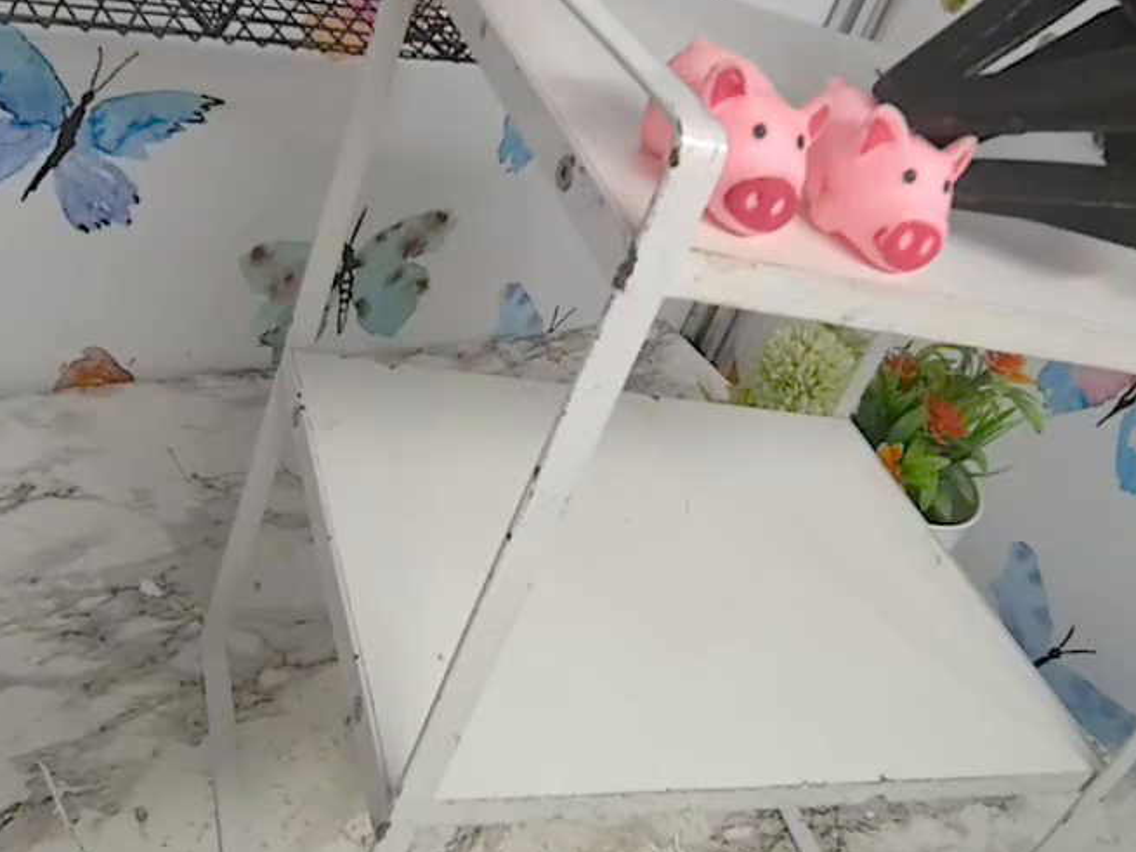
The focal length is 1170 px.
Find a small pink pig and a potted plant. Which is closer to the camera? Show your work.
Small pink pig: pixel (769, 127), depth ~ 24.3 cm
Potted plant: pixel (942, 403), depth ~ 64.6 cm
Depths: 24.3 < 64.6
Closer to the camera: small pink pig
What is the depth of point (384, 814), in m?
0.318
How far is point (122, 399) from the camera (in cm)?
65.5
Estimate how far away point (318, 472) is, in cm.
41.4
